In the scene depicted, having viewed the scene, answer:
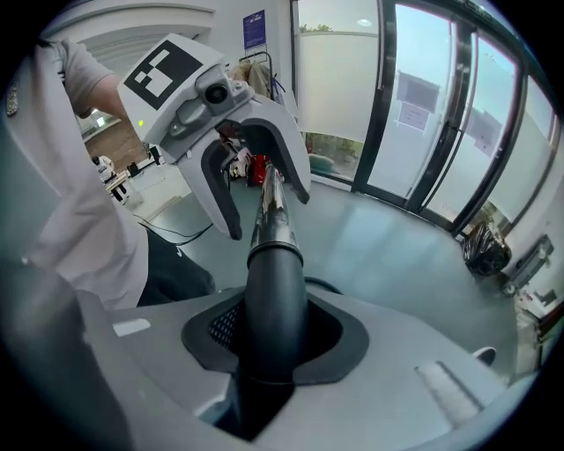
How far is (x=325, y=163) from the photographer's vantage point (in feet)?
5.387

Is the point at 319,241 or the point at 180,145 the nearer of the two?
the point at 180,145

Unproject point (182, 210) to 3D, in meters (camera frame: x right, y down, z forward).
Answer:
(-1.210, -0.142, 1.499)

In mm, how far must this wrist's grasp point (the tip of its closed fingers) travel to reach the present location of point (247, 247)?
1034

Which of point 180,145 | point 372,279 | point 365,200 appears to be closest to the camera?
point 180,145

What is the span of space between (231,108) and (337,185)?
5.872 ft

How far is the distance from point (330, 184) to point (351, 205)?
431 millimetres

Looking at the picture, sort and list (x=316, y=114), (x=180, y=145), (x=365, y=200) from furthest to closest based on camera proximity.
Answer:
(x=365, y=200)
(x=316, y=114)
(x=180, y=145)

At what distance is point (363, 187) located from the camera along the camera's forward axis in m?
1.487

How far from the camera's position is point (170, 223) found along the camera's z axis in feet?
4.412

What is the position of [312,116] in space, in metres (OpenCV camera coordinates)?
(0.389, -1.201, 1.295)

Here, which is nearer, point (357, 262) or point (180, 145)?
point (180, 145)

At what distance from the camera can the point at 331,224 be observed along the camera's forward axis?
124.2 cm

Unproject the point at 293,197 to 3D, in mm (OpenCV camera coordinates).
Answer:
(177, -273, 1540)

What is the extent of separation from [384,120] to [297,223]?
1.350 meters

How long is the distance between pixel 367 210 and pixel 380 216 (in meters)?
0.156

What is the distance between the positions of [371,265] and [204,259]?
136.1 cm

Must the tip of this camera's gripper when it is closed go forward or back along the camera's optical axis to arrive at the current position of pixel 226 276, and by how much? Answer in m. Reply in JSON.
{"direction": "forward", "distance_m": 0.820}

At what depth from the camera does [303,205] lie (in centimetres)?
143.8

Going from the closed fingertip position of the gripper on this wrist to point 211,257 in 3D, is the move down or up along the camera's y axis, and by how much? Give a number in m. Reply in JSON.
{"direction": "down", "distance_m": 0.249}

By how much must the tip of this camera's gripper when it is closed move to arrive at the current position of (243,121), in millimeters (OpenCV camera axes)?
(-25, -144, -2)

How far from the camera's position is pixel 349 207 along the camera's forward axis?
1.405 meters

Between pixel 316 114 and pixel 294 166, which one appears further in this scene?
pixel 316 114

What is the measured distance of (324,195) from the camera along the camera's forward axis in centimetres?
154.8

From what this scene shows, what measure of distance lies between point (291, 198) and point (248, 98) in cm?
145.5

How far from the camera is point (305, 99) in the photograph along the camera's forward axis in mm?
1189

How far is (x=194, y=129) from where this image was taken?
0.317 ft
